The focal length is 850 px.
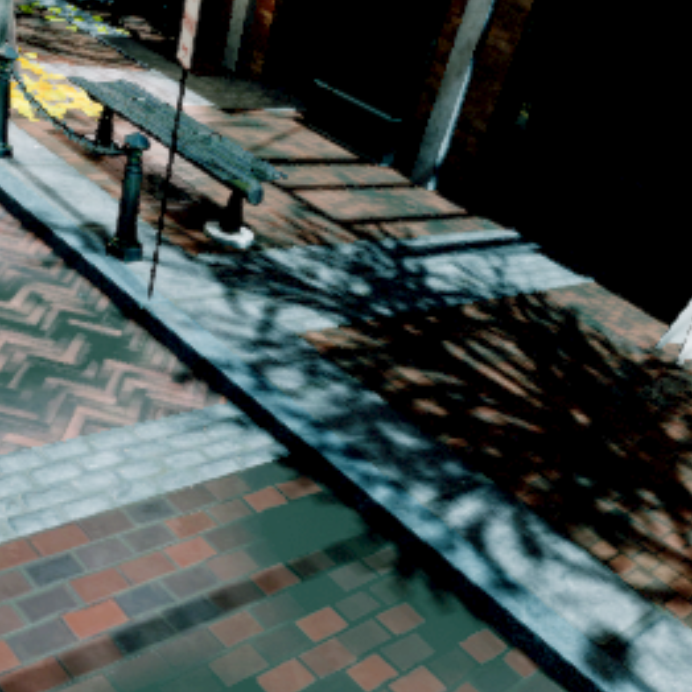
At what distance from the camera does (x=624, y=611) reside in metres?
4.40

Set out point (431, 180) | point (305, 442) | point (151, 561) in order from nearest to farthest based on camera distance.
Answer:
point (151, 561) < point (305, 442) < point (431, 180)

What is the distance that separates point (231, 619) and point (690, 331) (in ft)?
18.4

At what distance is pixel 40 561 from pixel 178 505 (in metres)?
0.84

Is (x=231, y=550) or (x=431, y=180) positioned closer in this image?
(x=231, y=550)

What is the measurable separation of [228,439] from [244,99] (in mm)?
7983

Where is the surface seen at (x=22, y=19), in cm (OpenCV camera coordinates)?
(-448, -431, 1255)

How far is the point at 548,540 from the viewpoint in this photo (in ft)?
15.7

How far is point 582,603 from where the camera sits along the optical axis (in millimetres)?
4356

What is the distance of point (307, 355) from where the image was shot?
5999mm

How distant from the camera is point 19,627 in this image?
331cm

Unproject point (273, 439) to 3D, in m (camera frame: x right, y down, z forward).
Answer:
(-0.45, 0.60, 5.16)

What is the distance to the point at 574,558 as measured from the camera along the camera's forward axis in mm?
4709

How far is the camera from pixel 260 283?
6.85 metres

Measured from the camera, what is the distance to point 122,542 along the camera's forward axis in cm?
395

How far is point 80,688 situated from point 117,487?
1356 millimetres

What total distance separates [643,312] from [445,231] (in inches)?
86.8

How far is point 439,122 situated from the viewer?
10564mm

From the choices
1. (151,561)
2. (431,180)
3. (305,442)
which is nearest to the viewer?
(151,561)

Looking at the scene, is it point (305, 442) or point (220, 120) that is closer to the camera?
point (305, 442)

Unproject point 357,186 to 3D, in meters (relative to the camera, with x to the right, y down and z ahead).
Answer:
(0.10, -1.68, 10.09)

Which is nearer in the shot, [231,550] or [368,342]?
[231,550]

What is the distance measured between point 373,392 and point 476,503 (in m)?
1.23
